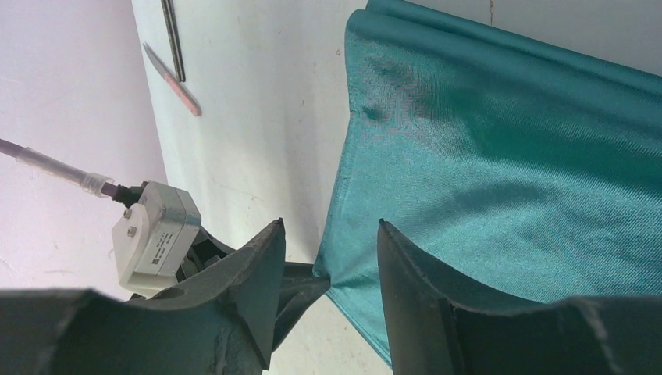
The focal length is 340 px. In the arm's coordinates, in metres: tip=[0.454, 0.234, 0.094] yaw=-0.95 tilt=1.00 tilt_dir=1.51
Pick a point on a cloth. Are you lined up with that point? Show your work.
Cloth: at (502, 151)
Spot straight below the gripper: (433, 188)
Error right in the image: about 0.036 m
Error up in the image: about 0.030 m
Image right, in the arm's axes = (cos(yaw), sin(yaw)) = (cos(-0.95), sin(-0.95)) = (0.582, -0.813)
Image up, in the arm's axes = (-sin(yaw), cos(yaw)) = (0.813, 0.582)
Move = error right * image right + error up * image up = 0.036 * (0.582, -0.813) + 0.030 * (0.813, 0.582) = (0.045, -0.012) m
Target = tip + move = (0.454, 0.234) + (0.045, -0.012) = (0.499, 0.222) m
Distance to move = sqrt(0.045^2 + (-0.012)^2) = 0.047 m
Lined up (within 0.02 m)? 0.047 >= 0.02, so no
